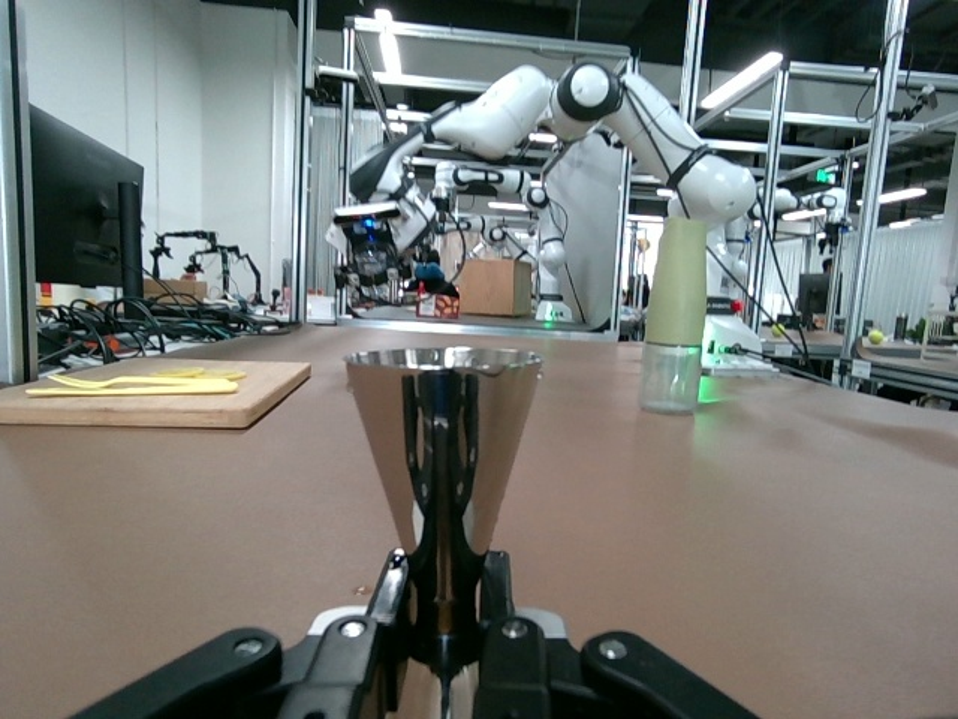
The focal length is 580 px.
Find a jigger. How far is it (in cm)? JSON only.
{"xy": [443, 411], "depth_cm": 11.6}
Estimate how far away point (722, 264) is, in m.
1.143
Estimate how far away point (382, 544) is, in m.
0.298
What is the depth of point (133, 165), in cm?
137.5
